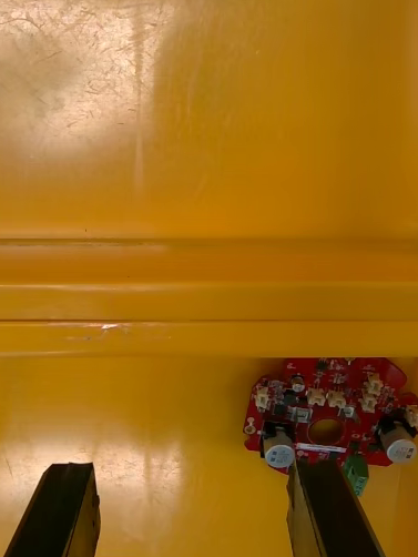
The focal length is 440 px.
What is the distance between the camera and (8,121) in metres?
0.205

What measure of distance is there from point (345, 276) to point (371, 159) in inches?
3.05

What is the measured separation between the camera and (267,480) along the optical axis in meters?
0.260

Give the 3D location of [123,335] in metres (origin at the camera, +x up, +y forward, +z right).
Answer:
(-0.022, 0.168, -0.033)

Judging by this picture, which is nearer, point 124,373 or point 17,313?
point 17,313

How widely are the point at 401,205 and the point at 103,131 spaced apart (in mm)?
152

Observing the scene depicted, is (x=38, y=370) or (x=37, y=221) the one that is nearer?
(x=37, y=221)

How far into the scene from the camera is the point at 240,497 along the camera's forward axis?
263 millimetres

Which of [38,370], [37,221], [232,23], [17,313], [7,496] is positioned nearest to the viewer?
[17,313]

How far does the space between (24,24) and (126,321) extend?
0.478 feet

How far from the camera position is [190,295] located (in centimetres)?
16.4

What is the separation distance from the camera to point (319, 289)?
0.163 meters

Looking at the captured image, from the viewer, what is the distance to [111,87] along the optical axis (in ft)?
0.664

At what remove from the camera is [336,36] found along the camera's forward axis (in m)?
0.198

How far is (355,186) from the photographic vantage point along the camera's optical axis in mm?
217

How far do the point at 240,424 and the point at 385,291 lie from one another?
125 mm

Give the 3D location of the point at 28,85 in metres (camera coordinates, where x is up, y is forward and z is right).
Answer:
(0.091, 0.201, -0.086)

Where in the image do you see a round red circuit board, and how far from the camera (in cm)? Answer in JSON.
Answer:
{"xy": [329, 424], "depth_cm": 24.5}
